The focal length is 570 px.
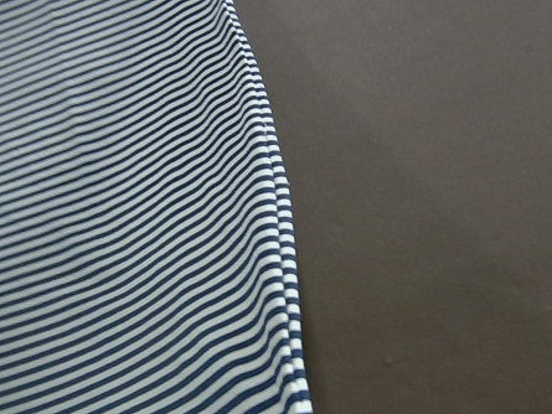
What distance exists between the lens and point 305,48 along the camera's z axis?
310 millimetres

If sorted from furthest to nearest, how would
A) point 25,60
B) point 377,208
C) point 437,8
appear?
1. point 25,60
2. point 437,8
3. point 377,208

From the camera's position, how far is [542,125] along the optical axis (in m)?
0.274

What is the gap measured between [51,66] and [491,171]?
245 millimetres

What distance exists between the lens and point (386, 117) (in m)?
0.289

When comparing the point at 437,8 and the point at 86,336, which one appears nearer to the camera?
the point at 86,336

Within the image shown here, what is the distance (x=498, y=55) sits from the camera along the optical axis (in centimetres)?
28.9

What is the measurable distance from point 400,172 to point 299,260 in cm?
6.5

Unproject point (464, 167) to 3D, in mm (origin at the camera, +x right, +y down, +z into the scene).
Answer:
(90, -19, 274)

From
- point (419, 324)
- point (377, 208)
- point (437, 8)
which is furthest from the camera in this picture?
point (437, 8)

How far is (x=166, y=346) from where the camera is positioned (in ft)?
0.847

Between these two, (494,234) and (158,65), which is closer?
(494,234)

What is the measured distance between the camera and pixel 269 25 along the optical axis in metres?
0.319

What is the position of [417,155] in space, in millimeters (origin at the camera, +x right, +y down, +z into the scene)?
(69, -25, 280)

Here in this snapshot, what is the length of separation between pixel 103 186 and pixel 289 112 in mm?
104

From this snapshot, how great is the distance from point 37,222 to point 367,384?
0.183 metres

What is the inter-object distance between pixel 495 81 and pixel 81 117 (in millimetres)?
216

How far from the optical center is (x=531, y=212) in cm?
26.2

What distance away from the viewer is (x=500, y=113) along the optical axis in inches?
11.00

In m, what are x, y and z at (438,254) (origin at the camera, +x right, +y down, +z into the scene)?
(0.074, 0.022, 0.263)

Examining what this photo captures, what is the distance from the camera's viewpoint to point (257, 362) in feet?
0.775

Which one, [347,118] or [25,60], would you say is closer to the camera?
[347,118]

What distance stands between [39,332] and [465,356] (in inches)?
7.77
